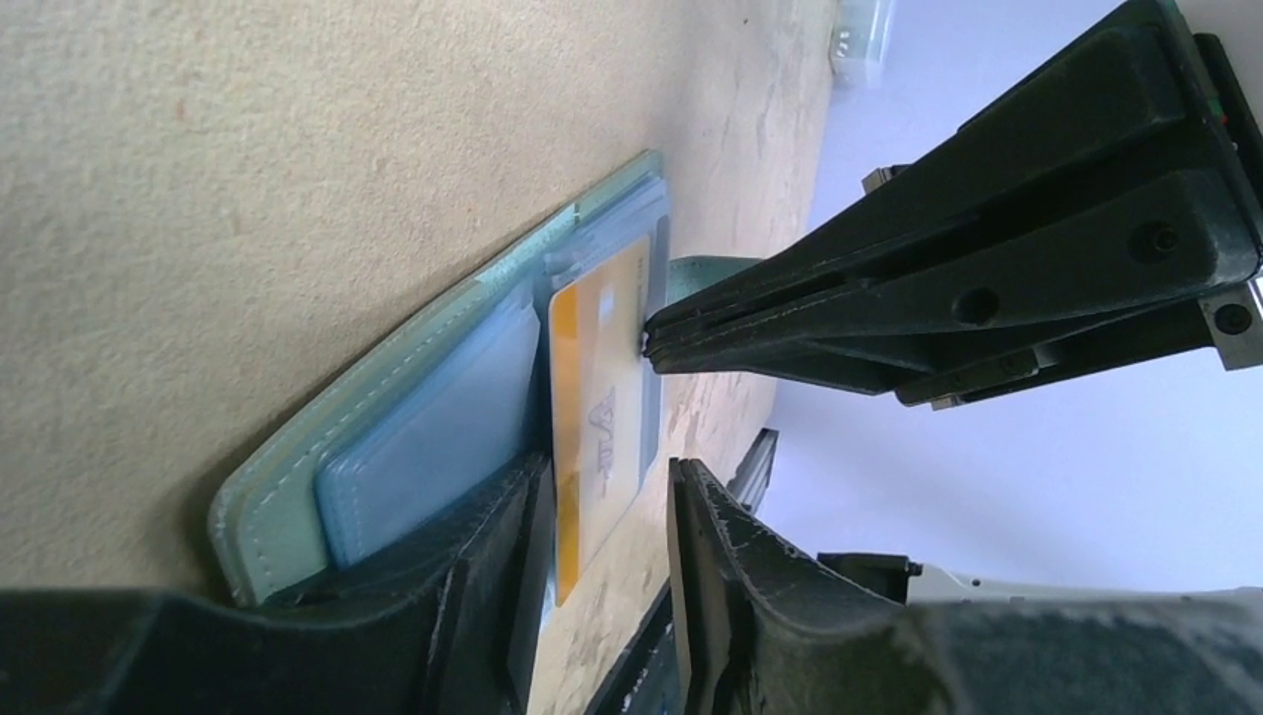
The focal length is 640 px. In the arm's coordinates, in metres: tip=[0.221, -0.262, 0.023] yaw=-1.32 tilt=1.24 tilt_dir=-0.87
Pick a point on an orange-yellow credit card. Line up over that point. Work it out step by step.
Orange-yellow credit card: pixel (597, 304)
Where the gripper would land: (570, 458)
Error right in the image ≈ 0.013 m
Error up in the image ≈ 0.035 m
Image right, in the arm's axes = (cos(yaw), sin(yaw)) = (cos(-1.32), sin(-1.32)) = (0.248, -0.969)
Image up, in the arm's axes = (-sin(yaw), cos(yaw)) = (0.969, 0.248)
Move = error right · image right + error up · image up = 0.013 · (0.248, -0.969) + 0.035 · (0.969, 0.248) = (0.037, -0.004) m
New position = tip + move = (0.221, -0.262) + (0.037, -0.004) = (0.258, -0.266) m
Length of the move = √(0.037² + (-0.004)²) = 0.037 m
Lined up already (within 0.02 m)? 0.037 ≥ 0.02, so no
